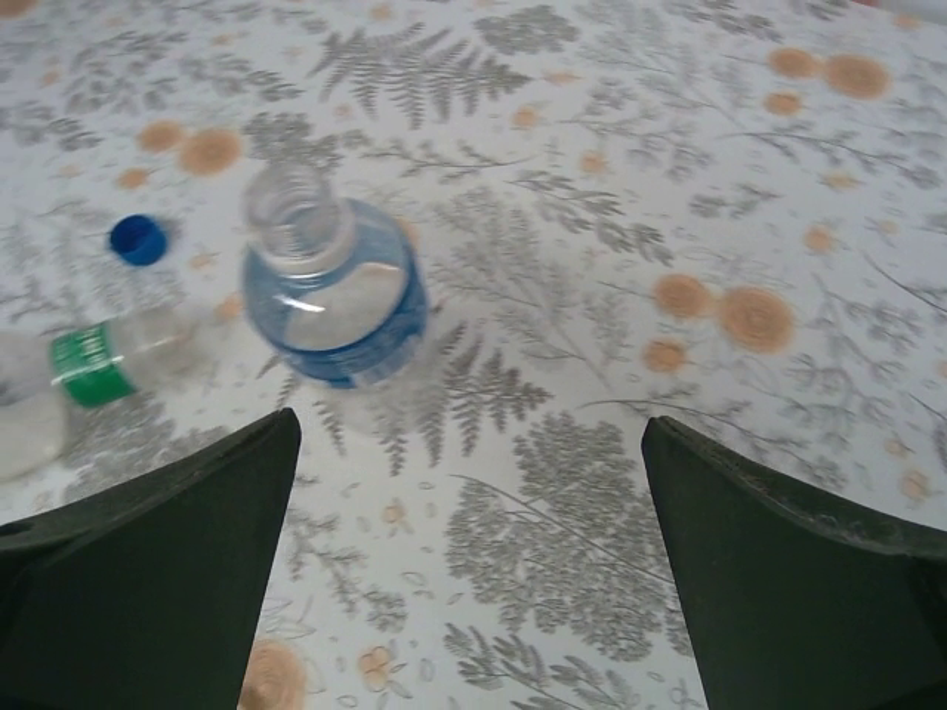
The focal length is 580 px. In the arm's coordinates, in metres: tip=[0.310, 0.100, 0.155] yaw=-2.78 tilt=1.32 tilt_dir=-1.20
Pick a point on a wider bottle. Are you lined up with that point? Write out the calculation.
Wider bottle: at (74, 377)
Going straight down, the gripper lands at: (492, 525)
Gap right in the picture ≈ -0.201 m
Gap up in the picture ≈ 0.063 m
Picture right, in the arm's axes = (cos(yaw), sin(yaw)) = (cos(-2.78), sin(-2.78)) = (-0.935, -0.354)
Picture up, in the arm's axes = (-sin(yaw), cos(yaw)) = (0.354, -0.935)
Move = gap right * picture right + gap up * picture up = -0.201 * (-0.935, -0.354) + 0.063 * (0.354, -0.935) = (0.210, 0.012) m
Target = tip + move = (0.310, 0.100) + (0.210, 0.012) = (0.520, 0.112) m
Distance to move = sqrt(0.210^2 + 0.012^2) = 0.210 m
Lined up (within 0.02 m)? 0.210 >= 0.02, so no
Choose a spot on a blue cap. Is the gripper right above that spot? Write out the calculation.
Blue cap: at (141, 238)
Going straight down, the gripper lands at: (492, 525)
Gap right in the picture ≈ -0.214 m
Gap up in the picture ≈ 0.171 m
Picture right, in the arm's axes = (cos(yaw), sin(yaw)) = (cos(-2.78), sin(-2.78)) = (-0.935, -0.354)
Picture up, in the arm's axes = (-sin(yaw), cos(yaw)) = (0.354, -0.935)
Move = gap right * picture right + gap up * picture up = -0.214 * (-0.935, -0.354) + 0.171 * (0.354, -0.935) = (0.261, -0.084) m
Target = tip + move = (0.310, 0.100) + (0.261, -0.084) = (0.571, 0.016) m
Distance to move = sqrt(0.261^2 + (-0.084)^2) = 0.274 m
Lined up (within 0.02 m)? 0.274 >= 0.02, so no
